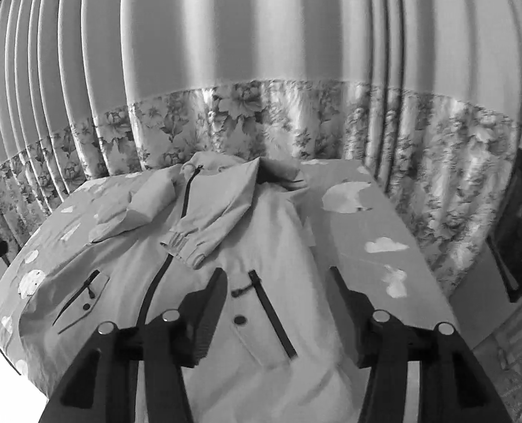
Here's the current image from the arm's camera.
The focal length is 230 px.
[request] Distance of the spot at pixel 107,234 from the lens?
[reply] 37.1 cm
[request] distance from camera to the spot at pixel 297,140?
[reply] 66.8 cm
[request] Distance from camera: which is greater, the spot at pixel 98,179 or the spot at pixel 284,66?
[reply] The spot at pixel 98,179
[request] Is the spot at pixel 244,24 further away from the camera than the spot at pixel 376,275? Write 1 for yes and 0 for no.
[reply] 1
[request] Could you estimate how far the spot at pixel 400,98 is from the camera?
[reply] 54.9 cm
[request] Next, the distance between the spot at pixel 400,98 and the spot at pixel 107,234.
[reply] 83.3 cm
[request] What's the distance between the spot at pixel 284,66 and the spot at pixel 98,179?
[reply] 75.4 cm
